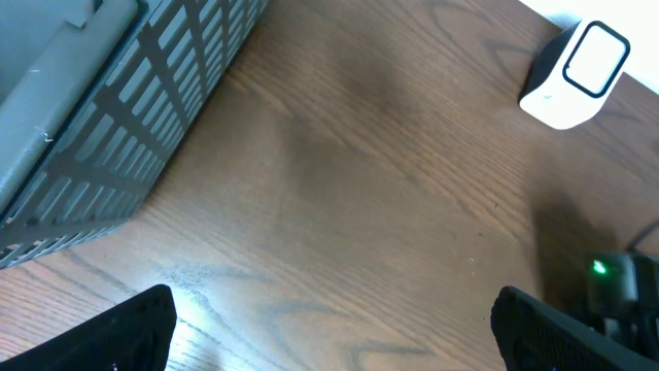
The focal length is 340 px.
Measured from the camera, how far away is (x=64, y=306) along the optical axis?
0.339m

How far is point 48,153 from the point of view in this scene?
0.456 ft

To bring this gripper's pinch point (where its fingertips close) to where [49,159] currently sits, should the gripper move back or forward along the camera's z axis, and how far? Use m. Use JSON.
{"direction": "forward", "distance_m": 0.048}

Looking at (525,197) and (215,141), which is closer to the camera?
(215,141)

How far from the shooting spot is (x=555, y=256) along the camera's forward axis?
0.471m

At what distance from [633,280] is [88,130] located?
1.414ft

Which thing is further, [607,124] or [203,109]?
[607,124]

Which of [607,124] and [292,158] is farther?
[607,124]

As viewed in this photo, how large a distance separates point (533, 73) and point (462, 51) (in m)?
0.115

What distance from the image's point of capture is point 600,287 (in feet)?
1.051

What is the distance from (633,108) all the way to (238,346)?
0.689 metres

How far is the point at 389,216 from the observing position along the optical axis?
42.6 cm

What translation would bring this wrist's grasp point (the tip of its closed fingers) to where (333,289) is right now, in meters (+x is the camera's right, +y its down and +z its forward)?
(0.002, 0.089, 0.303)

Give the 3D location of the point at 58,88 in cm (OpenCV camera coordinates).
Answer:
(-10.8, -3.9, 13.1)

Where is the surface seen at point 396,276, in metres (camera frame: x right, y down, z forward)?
(0.081, 0.113, 0.417)

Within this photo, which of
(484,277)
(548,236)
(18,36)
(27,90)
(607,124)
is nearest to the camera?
(27,90)

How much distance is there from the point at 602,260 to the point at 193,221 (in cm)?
42.5

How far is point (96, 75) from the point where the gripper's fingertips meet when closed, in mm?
138

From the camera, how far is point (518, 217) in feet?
1.528

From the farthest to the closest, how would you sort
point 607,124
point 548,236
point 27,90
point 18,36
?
point 607,124
point 548,236
point 18,36
point 27,90

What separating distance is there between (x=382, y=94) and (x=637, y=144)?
0.435 meters

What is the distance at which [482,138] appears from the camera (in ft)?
1.543

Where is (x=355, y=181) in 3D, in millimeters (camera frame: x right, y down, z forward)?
(30, -5, 422)

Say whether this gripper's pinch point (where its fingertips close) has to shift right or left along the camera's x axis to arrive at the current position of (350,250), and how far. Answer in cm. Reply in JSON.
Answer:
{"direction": "right", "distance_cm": 2.4}

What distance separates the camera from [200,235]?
375mm

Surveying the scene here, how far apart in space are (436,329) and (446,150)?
0.232 meters

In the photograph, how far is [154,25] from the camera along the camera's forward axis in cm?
16.5
